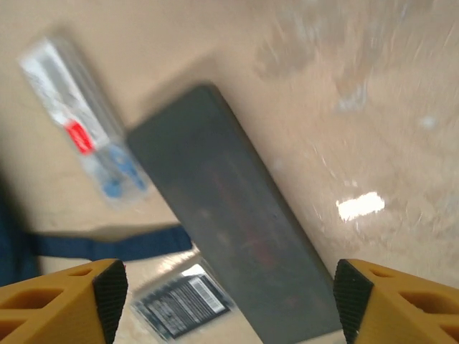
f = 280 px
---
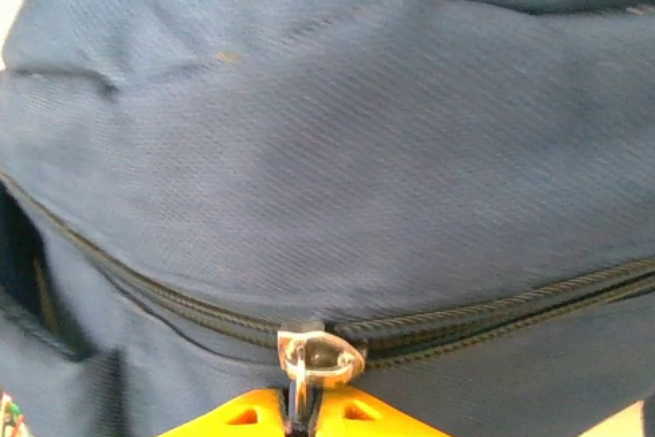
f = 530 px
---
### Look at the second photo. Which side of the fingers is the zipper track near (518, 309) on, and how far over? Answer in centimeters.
Around 3.5 centimeters right.

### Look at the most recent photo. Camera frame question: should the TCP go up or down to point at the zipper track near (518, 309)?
Go up.

